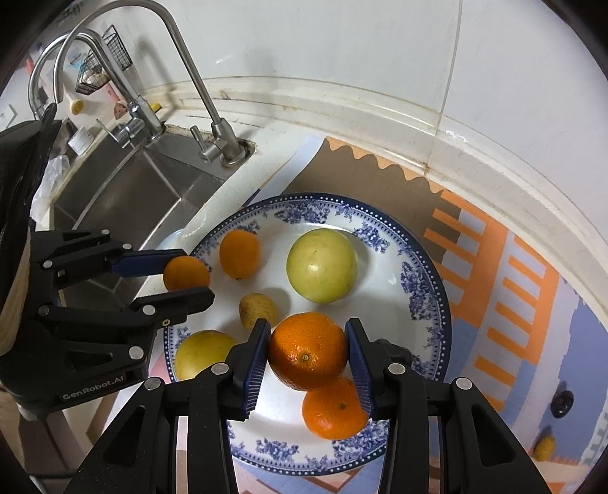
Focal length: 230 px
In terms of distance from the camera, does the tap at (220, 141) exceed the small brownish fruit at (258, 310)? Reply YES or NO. YES
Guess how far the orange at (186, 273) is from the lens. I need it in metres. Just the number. 0.136
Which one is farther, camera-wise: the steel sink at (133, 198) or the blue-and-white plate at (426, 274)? steel sink
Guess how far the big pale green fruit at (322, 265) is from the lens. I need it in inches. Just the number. 5.4
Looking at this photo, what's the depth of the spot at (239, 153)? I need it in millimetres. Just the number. 263
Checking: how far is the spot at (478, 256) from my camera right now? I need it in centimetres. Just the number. 16.3
